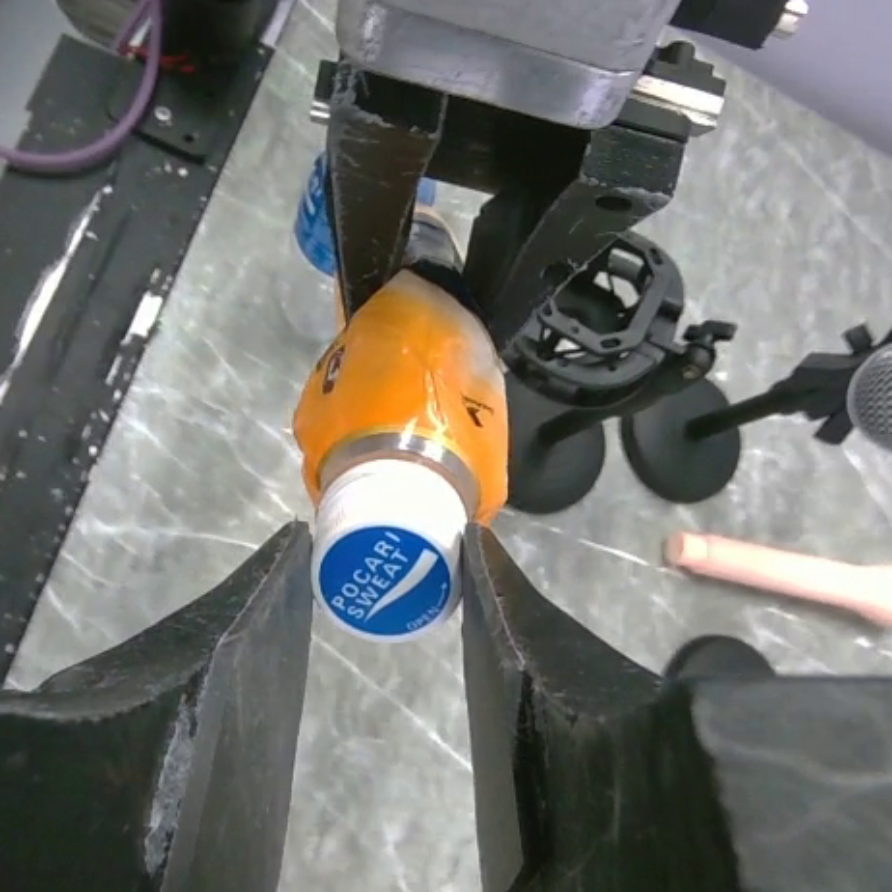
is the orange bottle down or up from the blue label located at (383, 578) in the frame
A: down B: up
B: up
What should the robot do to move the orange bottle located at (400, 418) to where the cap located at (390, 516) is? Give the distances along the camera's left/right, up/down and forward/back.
Left 0.001 m / down 0.019 m / back 0.023 m
